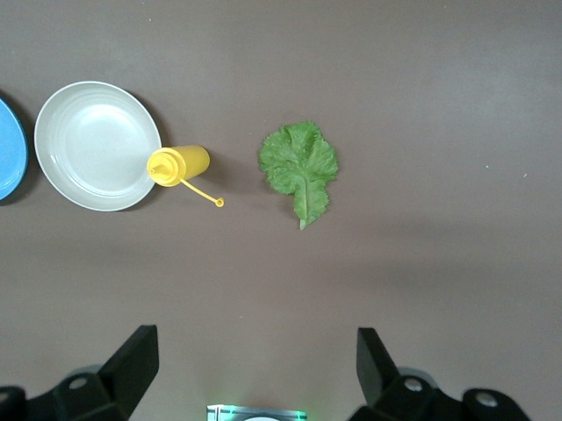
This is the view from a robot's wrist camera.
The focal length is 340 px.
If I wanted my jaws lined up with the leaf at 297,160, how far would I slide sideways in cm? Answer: 3.6 cm to the right
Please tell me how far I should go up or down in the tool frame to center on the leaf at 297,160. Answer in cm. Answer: 9.7 cm up
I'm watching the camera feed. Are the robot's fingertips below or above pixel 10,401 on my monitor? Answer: above
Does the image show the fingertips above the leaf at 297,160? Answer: no
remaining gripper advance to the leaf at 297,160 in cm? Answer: 37.6 cm
